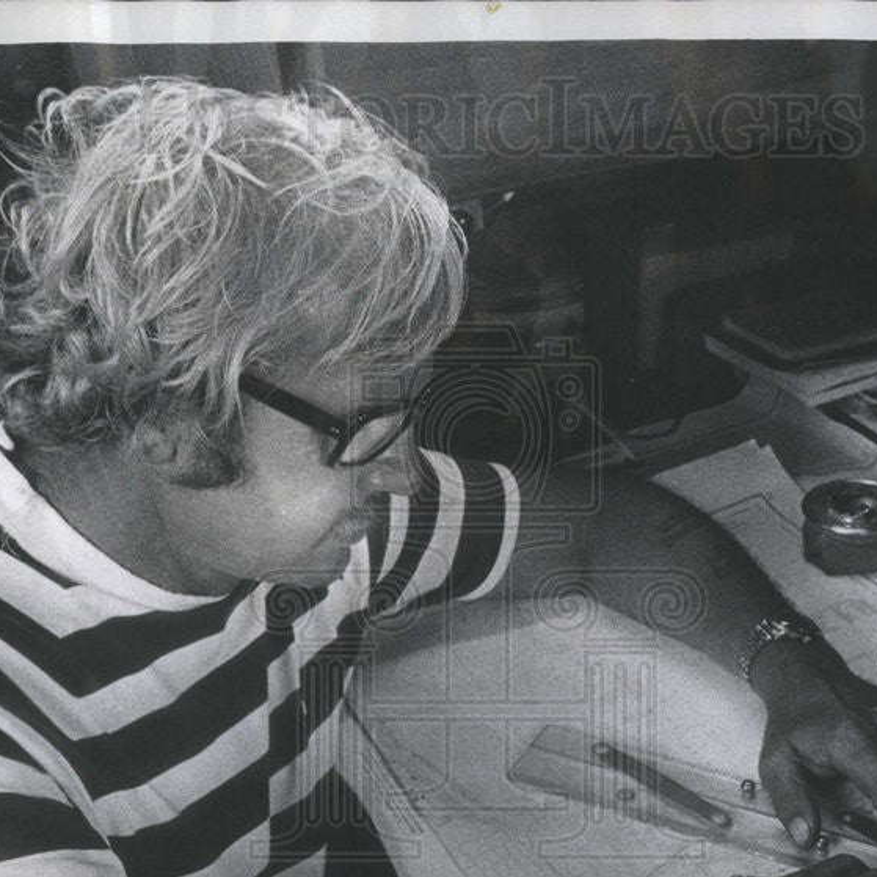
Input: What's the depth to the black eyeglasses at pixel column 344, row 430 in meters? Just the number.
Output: 1.51
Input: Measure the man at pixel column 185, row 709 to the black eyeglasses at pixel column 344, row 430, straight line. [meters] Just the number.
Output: 0.22
